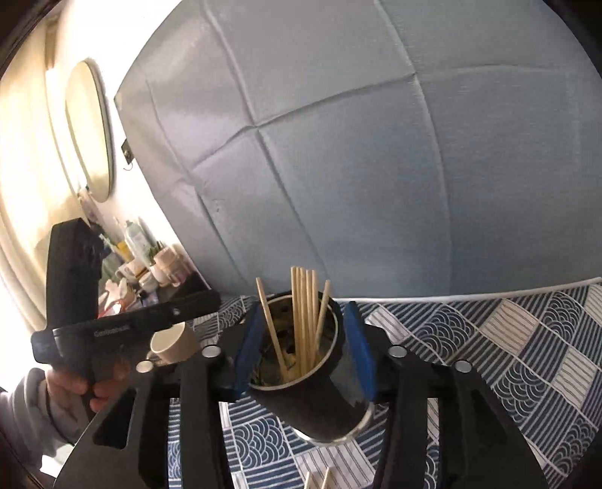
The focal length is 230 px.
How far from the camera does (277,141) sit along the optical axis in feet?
0.898

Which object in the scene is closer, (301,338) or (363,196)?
(301,338)

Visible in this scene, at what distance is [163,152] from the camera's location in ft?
1.239

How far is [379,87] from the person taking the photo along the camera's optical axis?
0.610 ft

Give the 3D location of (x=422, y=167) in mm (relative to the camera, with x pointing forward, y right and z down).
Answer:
(218, 133, -91)

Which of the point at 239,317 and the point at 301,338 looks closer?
the point at 301,338

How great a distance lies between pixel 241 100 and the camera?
0.841ft

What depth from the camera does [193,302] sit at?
0.525 ft

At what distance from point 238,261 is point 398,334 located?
13.26 inches

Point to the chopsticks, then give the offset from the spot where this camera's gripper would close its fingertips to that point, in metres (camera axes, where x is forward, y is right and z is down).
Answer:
(307, 316), offset (0.070, 0.004, 0.022)

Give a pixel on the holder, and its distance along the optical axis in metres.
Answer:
[324, 406], 0.151 metres

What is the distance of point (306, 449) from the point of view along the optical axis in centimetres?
20.2

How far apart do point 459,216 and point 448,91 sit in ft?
0.478

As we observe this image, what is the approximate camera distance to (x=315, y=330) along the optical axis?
19.3cm

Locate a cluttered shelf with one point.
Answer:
(147, 263)

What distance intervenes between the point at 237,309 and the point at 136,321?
0.399 metres

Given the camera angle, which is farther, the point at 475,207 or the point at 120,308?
the point at 120,308

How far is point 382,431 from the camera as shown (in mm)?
192

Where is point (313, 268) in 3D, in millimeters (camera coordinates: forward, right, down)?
(388, 20, 31)

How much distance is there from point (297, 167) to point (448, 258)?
0.237 m
